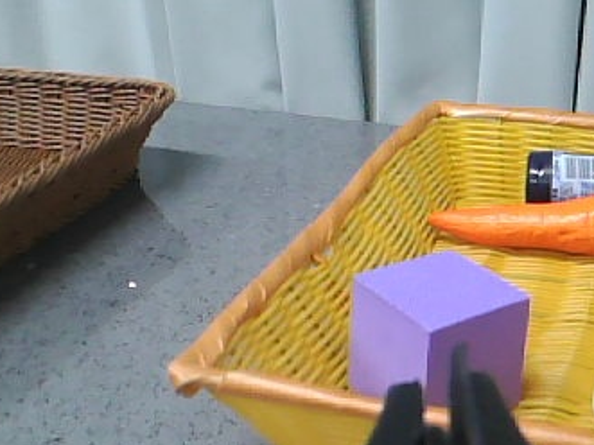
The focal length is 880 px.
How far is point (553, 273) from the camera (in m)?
0.557
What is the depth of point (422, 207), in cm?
59.7
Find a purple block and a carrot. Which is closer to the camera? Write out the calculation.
Purple block: pixel (426, 305), depth ≈ 38.4 cm
Carrot: pixel (589, 225), depth ≈ 55.4 cm
Compare the depths: 38.4 < 55.4
Answer: purple block
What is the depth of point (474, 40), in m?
0.801
